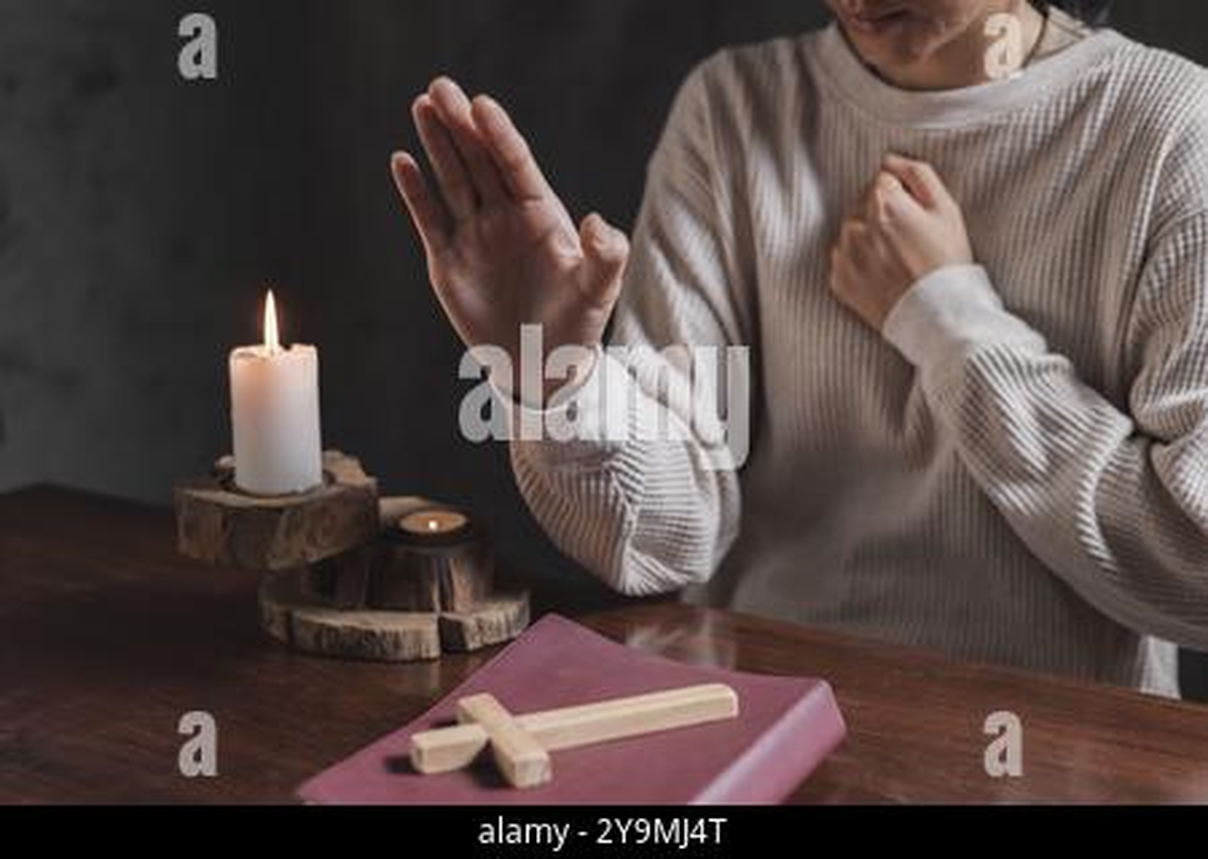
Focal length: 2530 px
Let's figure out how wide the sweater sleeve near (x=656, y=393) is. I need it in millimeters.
Around 139 mm across.
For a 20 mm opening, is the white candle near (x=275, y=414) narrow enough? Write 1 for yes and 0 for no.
0
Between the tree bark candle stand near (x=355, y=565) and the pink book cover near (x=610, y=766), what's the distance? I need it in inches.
That's roughly 10.2 in.
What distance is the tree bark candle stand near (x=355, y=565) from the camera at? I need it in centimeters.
Approximately 137.9 cm.
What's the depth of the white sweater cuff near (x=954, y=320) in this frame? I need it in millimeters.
The camera is 1505 mm from the white sweater cuff near (x=954, y=320).
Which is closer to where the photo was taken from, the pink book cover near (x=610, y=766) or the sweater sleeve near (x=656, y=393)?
The pink book cover, I think.
